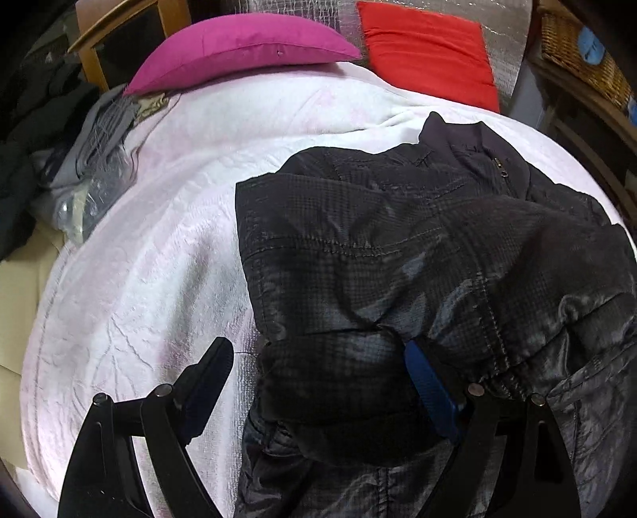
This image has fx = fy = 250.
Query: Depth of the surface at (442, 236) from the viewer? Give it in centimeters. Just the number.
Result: 12.5
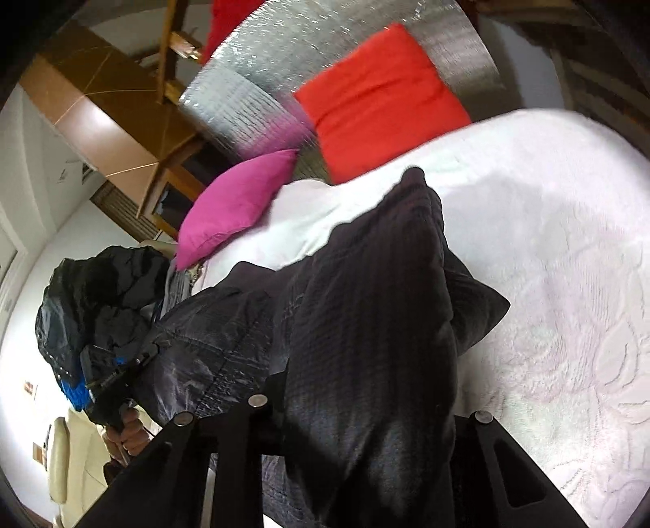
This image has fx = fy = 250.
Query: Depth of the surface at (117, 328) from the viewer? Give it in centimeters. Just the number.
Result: 55.7
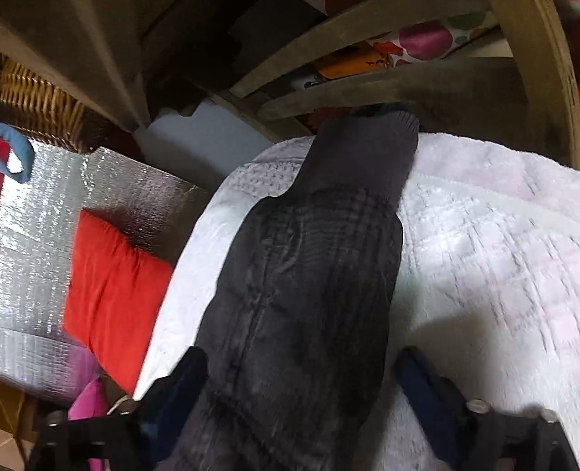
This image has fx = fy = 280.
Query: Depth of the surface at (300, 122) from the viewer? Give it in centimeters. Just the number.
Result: 78.7
